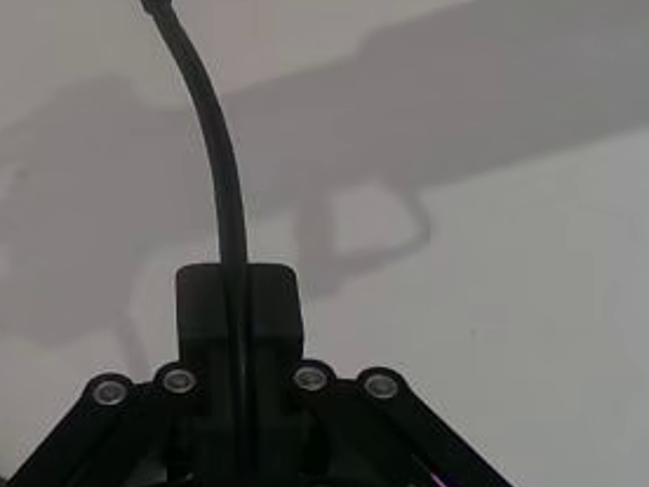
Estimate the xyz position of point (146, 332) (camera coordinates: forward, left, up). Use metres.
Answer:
(0.270, 0.052, -0.026)

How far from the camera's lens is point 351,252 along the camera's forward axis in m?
0.273

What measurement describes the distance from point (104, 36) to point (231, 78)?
0.065 metres

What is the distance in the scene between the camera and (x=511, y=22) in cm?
31.4

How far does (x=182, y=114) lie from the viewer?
0.317m

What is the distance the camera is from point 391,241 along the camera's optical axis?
0.274m

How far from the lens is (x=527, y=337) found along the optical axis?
0.253 metres

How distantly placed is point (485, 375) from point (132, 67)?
0.172m

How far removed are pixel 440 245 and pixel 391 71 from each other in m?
0.070

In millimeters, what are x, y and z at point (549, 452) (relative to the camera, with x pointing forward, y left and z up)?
(236, -54, -51)

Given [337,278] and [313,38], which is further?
[313,38]

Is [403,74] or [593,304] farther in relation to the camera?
[403,74]

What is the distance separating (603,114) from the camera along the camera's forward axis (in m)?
0.288

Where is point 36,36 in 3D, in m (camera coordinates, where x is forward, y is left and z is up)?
(0.355, 0.115, 0.083)

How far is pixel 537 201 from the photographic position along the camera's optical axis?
27.5cm

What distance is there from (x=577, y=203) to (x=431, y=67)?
0.224 feet

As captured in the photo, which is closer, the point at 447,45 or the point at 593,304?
the point at 593,304

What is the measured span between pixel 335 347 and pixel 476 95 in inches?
3.82

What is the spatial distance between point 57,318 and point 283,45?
4.86 inches

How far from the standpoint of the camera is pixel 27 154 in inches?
12.52

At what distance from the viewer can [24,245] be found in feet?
0.968
